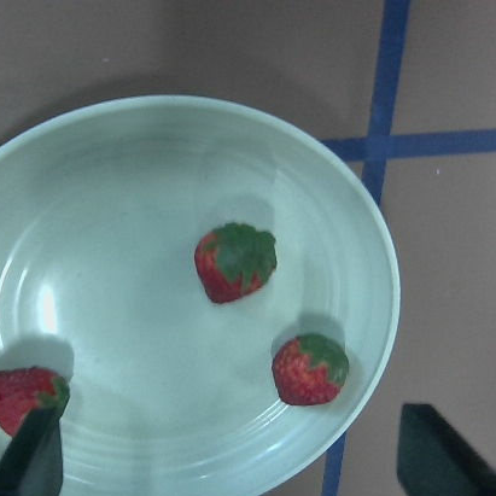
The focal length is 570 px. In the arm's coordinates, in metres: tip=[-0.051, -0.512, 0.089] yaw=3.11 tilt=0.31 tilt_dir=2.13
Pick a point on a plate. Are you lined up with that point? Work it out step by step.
Plate: at (51, 260)
Where the gripper would land: (182, 286)
Error right in the image ~ -0.052 m
Error up in the image ~ 0.018 m
Image right, in the arm's axes = (cos(yaw), sin(yaw)) = (cos(3.11), sin(3.11)) = (-1.000, 0.032)
Image up, in the arm's axes = (-sin(yaw), cos(yaw)) = (-0.032, -1.000)
Move = error right * image right + error up * image up = -0.052 * (-1.000, 0.032) + 0.018 * (-0.032, -1.000) = (0.051, -0.020) m
Goal = tip + move = (-0.051, -0.512) + (0.051, -0.020) = (0.000, -0.532) m
Length of the move = sqrt(0.051**2 + (-0.020)**2) = 0.055 m
Lined up (within 0.02 m)? 0.055 >= 0.02, so no
